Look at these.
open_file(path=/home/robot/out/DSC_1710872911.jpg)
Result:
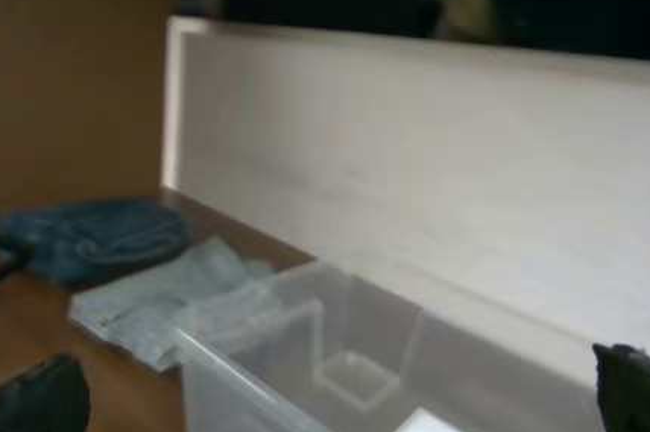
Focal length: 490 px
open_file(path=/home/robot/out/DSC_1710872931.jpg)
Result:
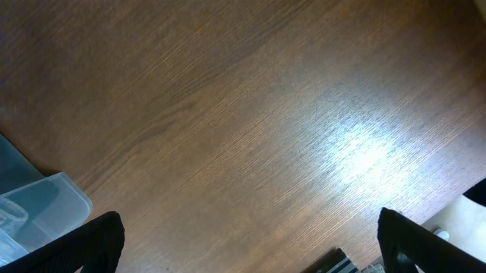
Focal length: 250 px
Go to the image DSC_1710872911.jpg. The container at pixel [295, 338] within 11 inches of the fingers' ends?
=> no
